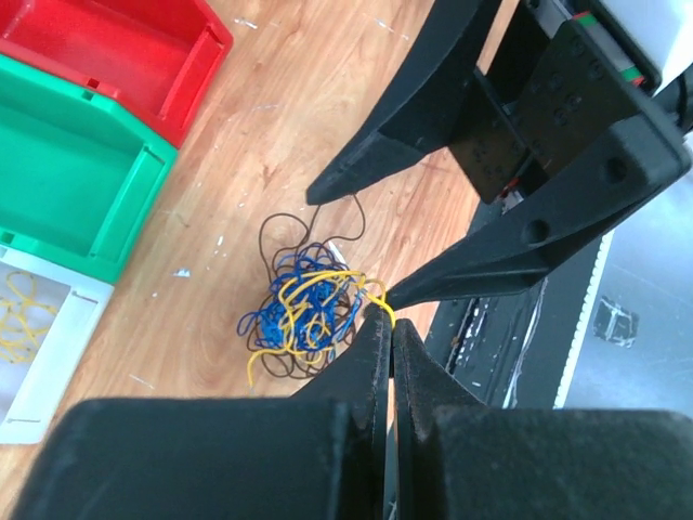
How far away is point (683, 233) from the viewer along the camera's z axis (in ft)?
1.772

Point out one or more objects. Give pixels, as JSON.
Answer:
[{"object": "tangled blue-black-yellow cables", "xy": [301, 314]}]

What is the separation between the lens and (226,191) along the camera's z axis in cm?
43.8

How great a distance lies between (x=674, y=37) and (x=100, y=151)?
1.391 ft

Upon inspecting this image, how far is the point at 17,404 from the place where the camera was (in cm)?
33.7

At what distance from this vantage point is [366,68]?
491mm

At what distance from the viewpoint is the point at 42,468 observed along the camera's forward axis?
1.34 inches

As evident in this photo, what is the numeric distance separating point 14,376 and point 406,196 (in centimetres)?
36.1

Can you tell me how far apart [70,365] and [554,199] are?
0.356 m

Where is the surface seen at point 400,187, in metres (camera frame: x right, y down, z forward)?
(0.055, -0.073, 0.474)

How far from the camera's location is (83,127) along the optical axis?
0.396 metres

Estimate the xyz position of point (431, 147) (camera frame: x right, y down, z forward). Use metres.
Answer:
(0.042, -0.055, 0.226)

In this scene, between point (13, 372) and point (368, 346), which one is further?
point (13, 372)

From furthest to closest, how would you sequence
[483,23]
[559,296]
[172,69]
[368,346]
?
1. [559,296]
2. [172,69]
3. [483,23]
4. [368,346]

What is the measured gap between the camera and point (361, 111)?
1.579ft

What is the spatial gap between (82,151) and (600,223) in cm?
41.4

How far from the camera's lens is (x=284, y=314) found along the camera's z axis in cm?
40.9

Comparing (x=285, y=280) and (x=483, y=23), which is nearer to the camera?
(x=483, y=23)
